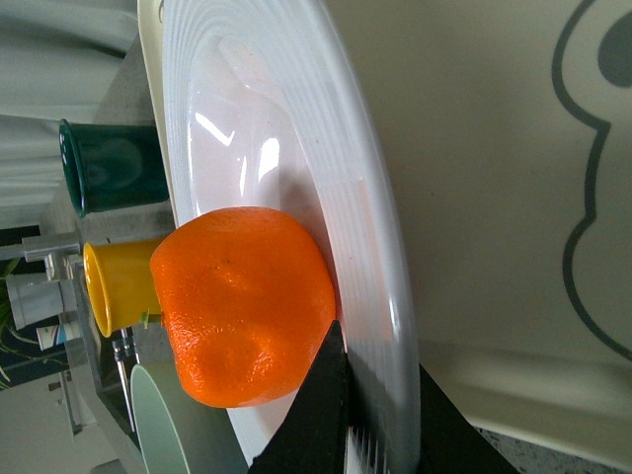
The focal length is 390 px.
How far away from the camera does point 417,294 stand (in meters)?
0.14

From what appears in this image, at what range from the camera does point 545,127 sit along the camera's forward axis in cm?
9.5

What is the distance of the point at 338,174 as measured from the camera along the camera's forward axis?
68mm

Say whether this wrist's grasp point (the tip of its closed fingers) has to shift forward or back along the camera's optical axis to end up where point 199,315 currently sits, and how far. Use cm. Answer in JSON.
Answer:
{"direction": "forward", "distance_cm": 1.9}

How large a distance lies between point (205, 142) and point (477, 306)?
14.4 cm

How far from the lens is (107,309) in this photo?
289mm

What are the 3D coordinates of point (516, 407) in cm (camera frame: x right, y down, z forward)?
(5.9, 4.9, 11.4)

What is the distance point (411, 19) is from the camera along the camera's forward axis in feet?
0.38

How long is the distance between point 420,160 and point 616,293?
0.206 feet

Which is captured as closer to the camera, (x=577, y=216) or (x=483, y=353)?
(x=577, y=216)

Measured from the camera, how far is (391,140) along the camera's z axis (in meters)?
0.13

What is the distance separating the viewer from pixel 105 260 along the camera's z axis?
296 millimetres

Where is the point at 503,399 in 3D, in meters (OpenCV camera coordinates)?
(0.056, 0.048, 0.118)

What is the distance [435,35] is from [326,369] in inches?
3.78

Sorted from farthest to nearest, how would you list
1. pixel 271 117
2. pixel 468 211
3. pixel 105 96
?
pixel 105 96 → pixel 271 117 → pixel 468 211

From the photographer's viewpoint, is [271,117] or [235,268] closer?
[235,268]

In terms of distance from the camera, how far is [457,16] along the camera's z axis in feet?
0.34

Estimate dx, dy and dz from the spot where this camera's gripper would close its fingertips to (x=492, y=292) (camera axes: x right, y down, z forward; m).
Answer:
(0.044, -0.008, 0.014)

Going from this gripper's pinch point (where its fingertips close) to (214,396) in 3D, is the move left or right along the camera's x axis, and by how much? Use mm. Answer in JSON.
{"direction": "left", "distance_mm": 39}

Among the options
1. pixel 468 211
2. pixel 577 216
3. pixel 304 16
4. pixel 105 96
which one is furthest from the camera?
pixel 105 96

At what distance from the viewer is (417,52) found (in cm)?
11.7

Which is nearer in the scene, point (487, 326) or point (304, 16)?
point (304, 16)

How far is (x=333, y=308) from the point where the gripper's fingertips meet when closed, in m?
0.03

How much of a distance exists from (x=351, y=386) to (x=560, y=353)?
60mm

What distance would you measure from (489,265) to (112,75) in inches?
18.71

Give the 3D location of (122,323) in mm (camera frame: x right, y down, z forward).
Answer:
(-148, 63, 299)

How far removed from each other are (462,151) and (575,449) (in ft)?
0.28
